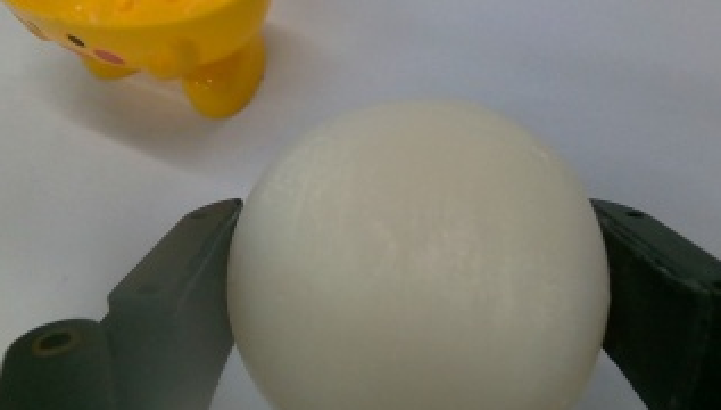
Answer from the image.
Of the pair the spot at column 676, row 12 and the spot at column 428, row 386, the one farther out is the spot at column 676, row 12.
Of the pair the spot at column 303, row 376 and the spot at column 42, row 69, the one farther out is the spot at column 42, row 69.
Of the pair the spot at column 499, row 338 and the spot at column 615, row 190, the one farther out is the spot at column 615, row 190.
The distance separating the spot at column 428, row 386 and the spot at column 205, row 12 is roughly 130 mm.
Looking through the camera, the spot at column 205, row 12 is about 150 mm away.
The spot at column 676, row 12 and the spot at column 499, row 338 are 182 mm apart.
